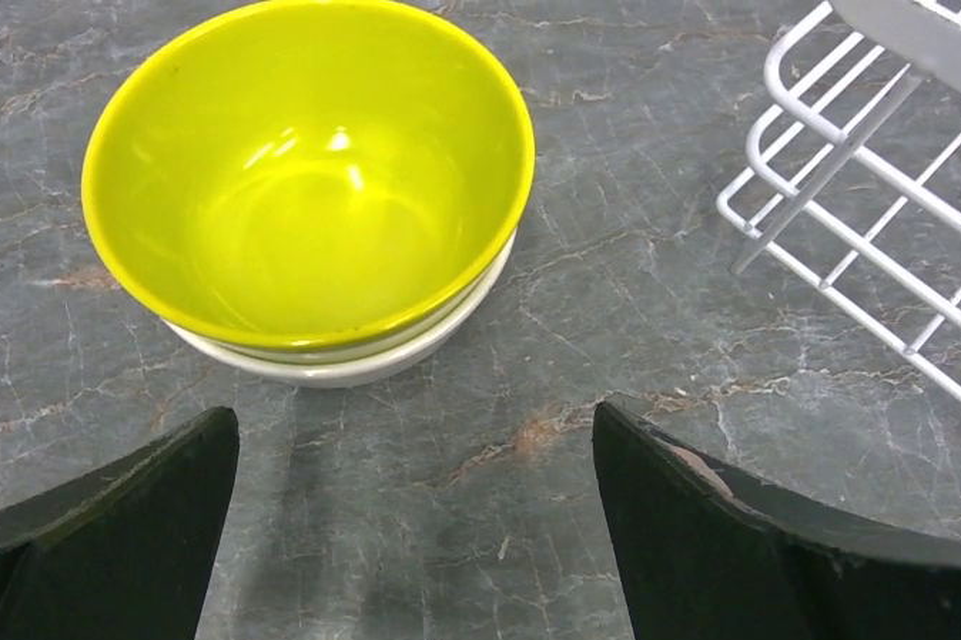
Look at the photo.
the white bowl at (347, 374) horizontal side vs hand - left
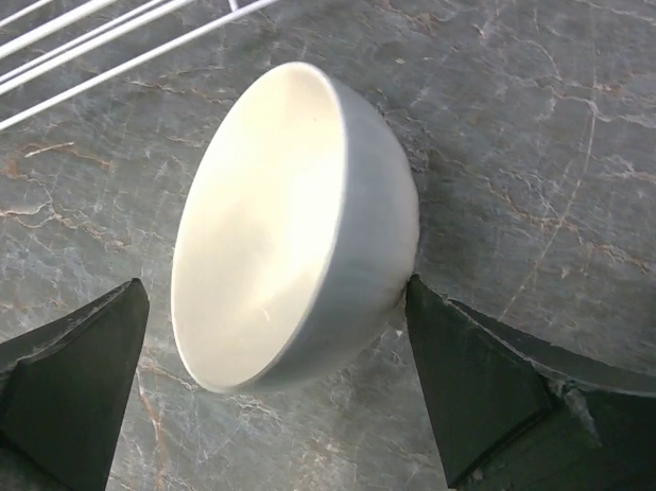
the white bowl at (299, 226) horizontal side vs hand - right
